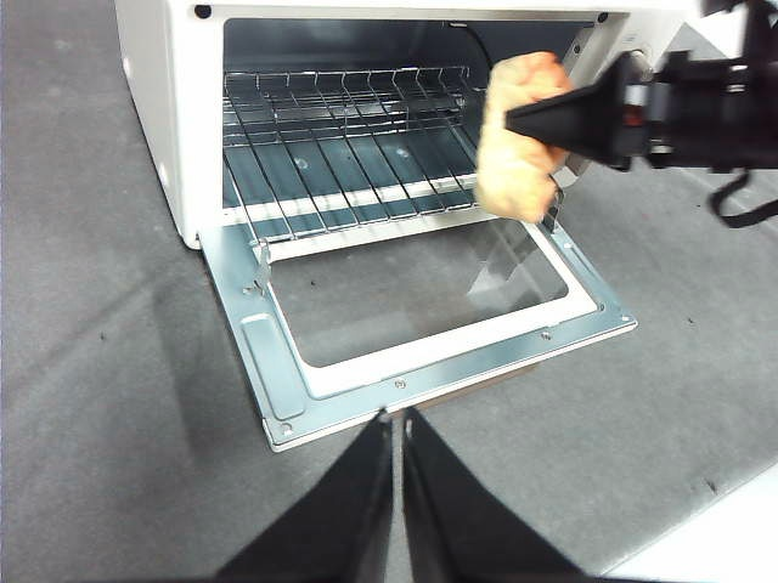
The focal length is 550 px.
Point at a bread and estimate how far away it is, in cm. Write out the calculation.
Position in the image: (522, 135)
Edges: (512, 218), (536, 52)
Size in the image = √((536 − 512)² + (218 − 52)²) = 168 px
Actual size ≈ 11.1 cm
Depth = focal length × actual size / size in the image = 550 × 11.1 / 168 = 36.3 cm
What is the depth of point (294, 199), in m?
0.419
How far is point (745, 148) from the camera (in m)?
0.299
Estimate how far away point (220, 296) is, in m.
0.347
